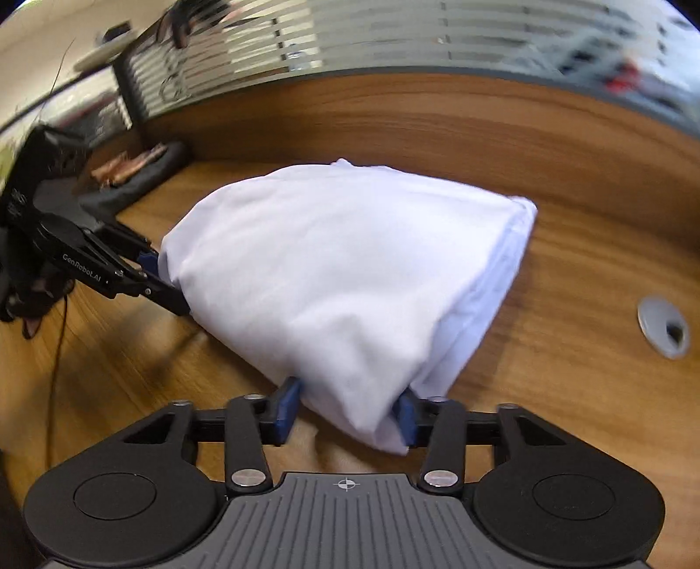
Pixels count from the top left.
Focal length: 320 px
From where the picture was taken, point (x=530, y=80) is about 23.4 centimeters away.
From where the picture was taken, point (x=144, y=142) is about 66.2 centimeters away.
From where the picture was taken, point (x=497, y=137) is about 30.0 centimeters away.
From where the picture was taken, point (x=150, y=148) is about 68.2 centimeters away.
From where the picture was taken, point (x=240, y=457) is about 6.3 centimeters away.
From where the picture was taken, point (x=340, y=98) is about 36.9 centimeters away.
